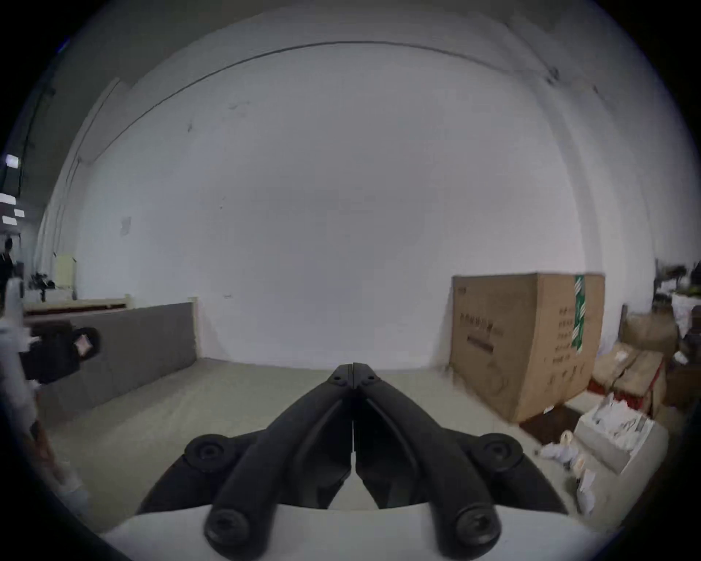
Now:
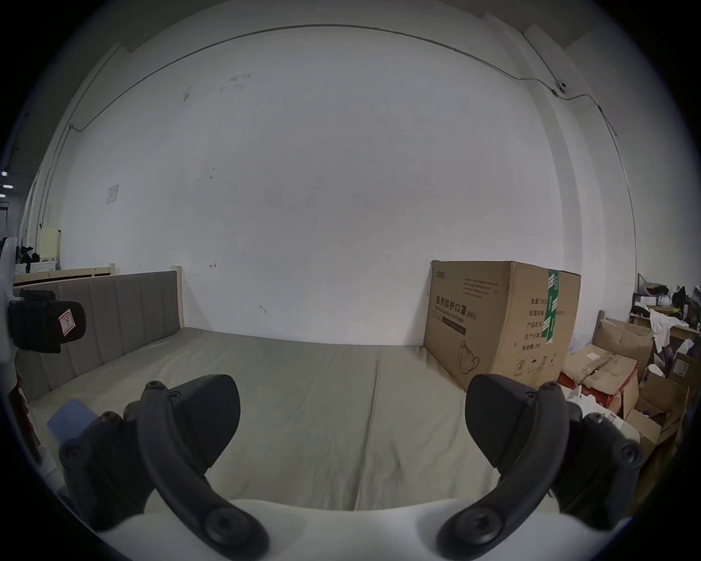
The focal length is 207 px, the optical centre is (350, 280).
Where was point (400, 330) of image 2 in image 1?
[424, 353]
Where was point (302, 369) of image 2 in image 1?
hidden
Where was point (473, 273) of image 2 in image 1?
[497, 287]
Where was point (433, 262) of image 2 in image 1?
[453, 278]
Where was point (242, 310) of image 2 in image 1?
[260, 339]
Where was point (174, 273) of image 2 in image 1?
[191, 304]
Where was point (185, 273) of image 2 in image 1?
[202, 303]
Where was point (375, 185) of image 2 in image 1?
[388, 204]
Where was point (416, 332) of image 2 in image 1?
[441, 352]
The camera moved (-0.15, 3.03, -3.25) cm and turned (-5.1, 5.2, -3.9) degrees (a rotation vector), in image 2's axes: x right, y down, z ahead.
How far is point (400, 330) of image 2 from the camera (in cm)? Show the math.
Match in image 1: (424, 353)
Lens distortion: small
Corrected for the turn = (424, 353) rotated by (5.1, -5.2, 3.9) degrees = (398, 335)
Parallax in y = 335 − 330 = 5 px, too small to triangulate
Depth ≈ 112.6 cm
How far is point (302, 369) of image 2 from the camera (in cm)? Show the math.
Match in image 1: hidden, so can't triangulate
Depth ≈ 78.3 cm
